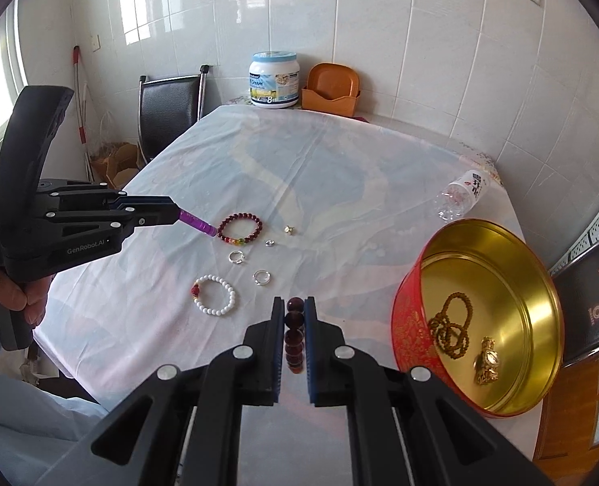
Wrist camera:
Operator: What's the depth to the spot at x=177, y=276 in cm? Reply in plain English.
Robot: Somewhere near 31.1cm.
Operator: How far into the scene is the spot at x=226, y=301, counting from the camera in cm? Reply in plain English.
Robot: It's about 29.4cm away.
Operator: Find the distance between the spot at x=382, y=280 and the camera. In cm, please. Reply in plain English.
Robot: Looks like 32.1cm.
Operator: Which is farther from the spot the photo was taken from, the spot at x=303, y=279 or the spot at x=306, y=175? Reply in plain English.
Robot: The spot at x=306, y=175 is further.
Operator: How much distance separates the camera from the spot at x=339, y=294 in cm? Reply in plain English.
Robot: It's roughly 30.7cm from the lens.
